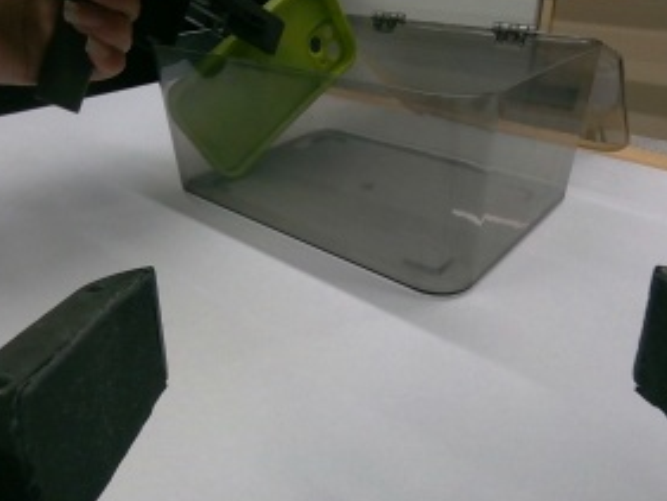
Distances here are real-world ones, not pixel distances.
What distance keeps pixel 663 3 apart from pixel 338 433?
4.566ft

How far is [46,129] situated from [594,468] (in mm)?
520

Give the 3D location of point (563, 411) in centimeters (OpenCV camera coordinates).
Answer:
(8.7, 6.1, 19.1)

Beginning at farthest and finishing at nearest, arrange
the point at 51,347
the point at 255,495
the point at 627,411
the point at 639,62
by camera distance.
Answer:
the point at 639,62 → the point at 627,411 → the point at 255,495 → the point at 51,347

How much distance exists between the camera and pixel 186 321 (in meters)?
0.244

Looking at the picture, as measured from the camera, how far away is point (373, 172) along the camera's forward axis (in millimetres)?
242

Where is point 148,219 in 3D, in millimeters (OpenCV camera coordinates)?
(-117, -20, 332)

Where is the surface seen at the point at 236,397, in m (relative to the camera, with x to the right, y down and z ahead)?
(-0.038, 0.058, 0.203)

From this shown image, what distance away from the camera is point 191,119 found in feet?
1.066

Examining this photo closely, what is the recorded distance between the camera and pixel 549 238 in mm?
300

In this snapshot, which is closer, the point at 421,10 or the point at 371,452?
the point at 371,452

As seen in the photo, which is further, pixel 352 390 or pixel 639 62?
pixel 639 62

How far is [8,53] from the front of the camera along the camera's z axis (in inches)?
11.36

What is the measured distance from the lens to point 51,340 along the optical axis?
2.69 inches

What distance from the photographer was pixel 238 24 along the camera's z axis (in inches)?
12.95

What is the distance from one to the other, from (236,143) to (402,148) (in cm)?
11.9

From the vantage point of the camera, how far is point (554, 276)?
267mm

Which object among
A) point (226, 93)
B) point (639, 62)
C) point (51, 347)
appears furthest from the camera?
point (639, 62)

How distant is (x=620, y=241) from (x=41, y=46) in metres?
0.349

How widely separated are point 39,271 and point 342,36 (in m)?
0.263

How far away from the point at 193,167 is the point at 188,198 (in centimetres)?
2.4

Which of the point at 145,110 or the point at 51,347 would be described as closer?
the point at 51,347

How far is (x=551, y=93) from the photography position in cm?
25.0
